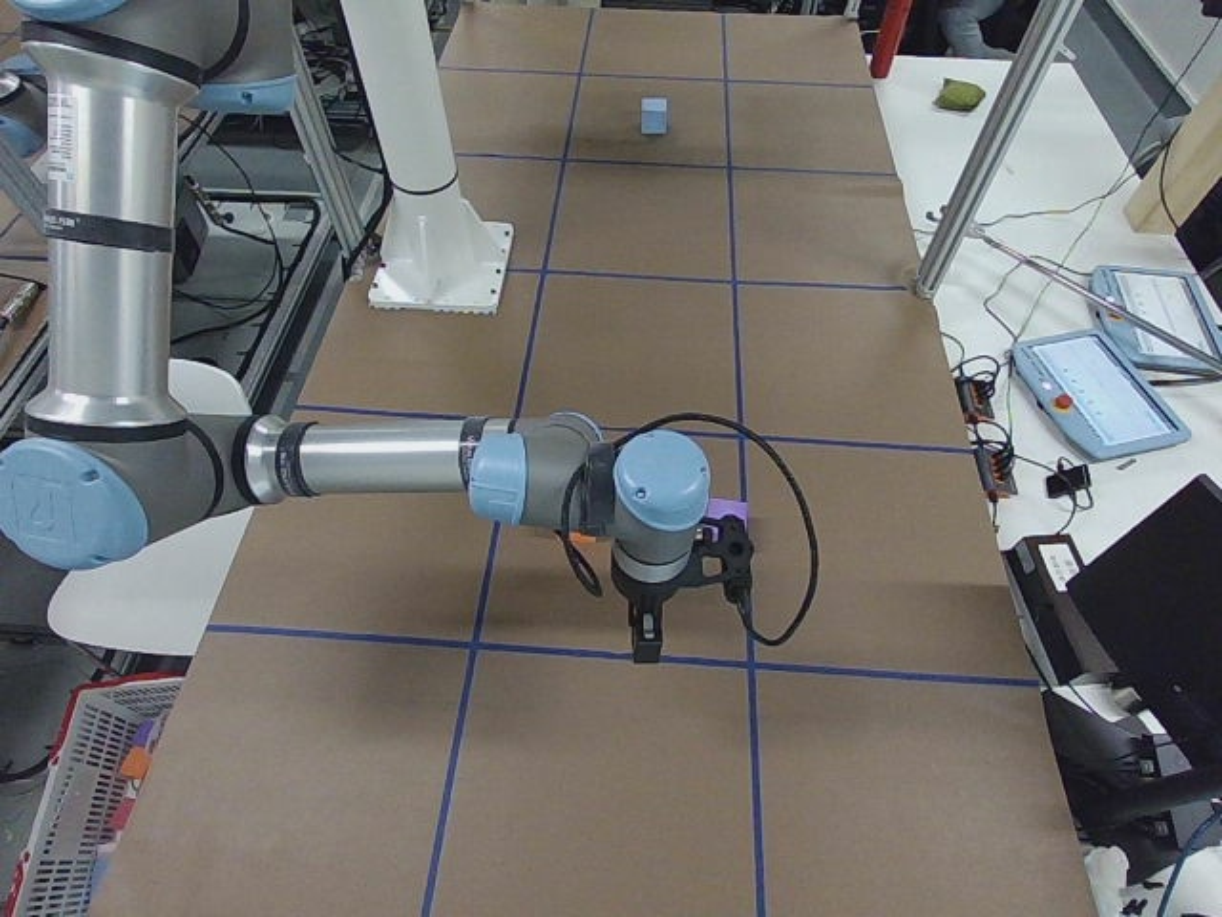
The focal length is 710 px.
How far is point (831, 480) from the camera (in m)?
1.185
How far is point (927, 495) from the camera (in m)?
1.167
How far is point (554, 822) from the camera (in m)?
0.891
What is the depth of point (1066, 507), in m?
1.261
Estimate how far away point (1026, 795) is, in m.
0.908
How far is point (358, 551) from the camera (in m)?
1.109
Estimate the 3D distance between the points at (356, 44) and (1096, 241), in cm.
168.8
